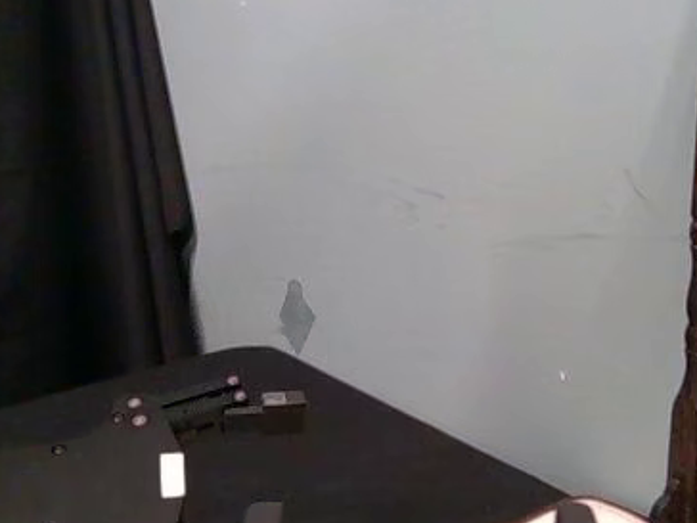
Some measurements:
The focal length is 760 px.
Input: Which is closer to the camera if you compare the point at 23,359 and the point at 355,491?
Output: point at 355,491
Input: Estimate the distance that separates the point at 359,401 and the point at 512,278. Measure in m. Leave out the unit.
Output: 0.199
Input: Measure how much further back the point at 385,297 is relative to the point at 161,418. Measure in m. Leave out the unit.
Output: 0.324
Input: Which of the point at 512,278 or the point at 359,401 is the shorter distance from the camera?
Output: point at 512,278
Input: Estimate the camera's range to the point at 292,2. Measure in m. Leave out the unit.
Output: 0.652
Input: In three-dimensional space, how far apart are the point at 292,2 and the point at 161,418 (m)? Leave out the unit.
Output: 0.454
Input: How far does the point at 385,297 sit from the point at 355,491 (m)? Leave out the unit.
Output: 0.177
